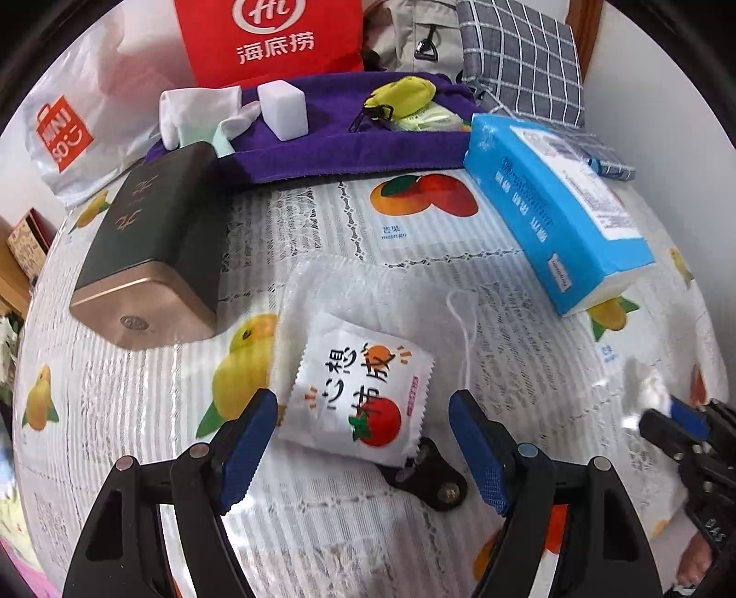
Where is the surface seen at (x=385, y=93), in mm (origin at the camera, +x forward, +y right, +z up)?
(191, 19, 200)

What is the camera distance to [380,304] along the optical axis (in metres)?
0.16

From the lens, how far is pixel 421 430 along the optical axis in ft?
0.38

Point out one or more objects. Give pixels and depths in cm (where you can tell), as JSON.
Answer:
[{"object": "blue tissue pack", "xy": [557, 215], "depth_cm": 12.8}, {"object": "white plastic bag", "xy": [87, 123]}, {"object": "white foam block", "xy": [282, 110], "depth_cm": 19.8}, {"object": "yellow pouch", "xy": [405, 94], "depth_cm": 19.1}, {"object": "purple cloth tray", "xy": [349, 137], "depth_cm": 17.5}, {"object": "red paper bag", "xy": [272, 36]}]

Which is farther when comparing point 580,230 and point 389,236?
point 389,236

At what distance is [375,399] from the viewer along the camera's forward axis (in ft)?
0.40

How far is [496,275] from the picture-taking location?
16.7 centimetres

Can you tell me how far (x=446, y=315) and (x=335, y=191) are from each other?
0.406ft

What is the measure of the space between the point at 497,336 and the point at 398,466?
3.48 inches

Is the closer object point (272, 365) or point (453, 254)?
point (272, 365)

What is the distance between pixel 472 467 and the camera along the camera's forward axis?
0.272 feet

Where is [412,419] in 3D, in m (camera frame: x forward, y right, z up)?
(0.116, 0.021, -0.043)

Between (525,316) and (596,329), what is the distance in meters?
0.07

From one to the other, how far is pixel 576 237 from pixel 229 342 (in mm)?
203

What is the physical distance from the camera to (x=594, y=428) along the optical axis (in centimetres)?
12.0

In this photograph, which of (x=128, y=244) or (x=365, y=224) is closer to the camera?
(x=128, y=244)

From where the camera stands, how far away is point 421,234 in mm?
180

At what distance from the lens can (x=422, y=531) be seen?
0.342ft
